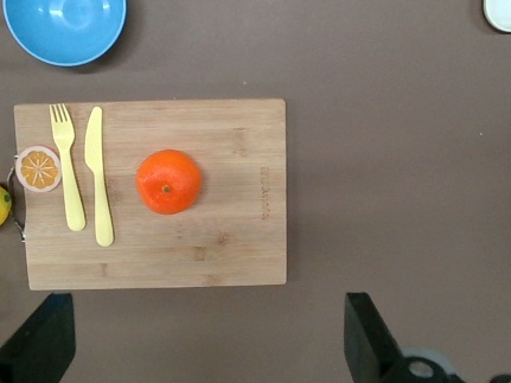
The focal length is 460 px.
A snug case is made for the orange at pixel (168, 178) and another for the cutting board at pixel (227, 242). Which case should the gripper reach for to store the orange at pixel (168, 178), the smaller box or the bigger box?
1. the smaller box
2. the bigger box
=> 1. the smaller box
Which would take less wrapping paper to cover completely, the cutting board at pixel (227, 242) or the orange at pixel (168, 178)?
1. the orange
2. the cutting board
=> 1. the orange
